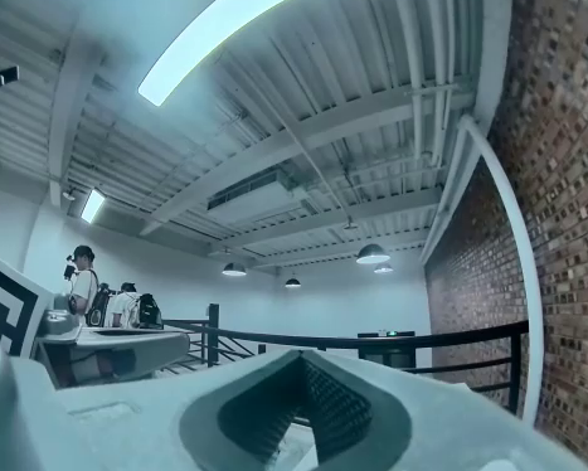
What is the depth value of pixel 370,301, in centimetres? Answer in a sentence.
Pixel 370,301 lies at roughly 581.9 cm from the camera.
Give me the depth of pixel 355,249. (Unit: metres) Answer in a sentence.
In this image, the depth of pixel 355,249 is roughly 5.152 m.
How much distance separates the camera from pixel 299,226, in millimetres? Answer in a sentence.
In camera coordinates, pixel 299,226 has a depth of 3858 mm.
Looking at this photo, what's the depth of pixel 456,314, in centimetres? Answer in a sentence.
From the viewpoint of this photo, pixel 456,314 is 243.9 cm away.
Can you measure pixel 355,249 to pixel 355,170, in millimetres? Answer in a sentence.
The vector from pixel 355,249 to pixel 355,170 has a length of 3322 mm.
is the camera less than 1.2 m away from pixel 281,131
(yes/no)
No
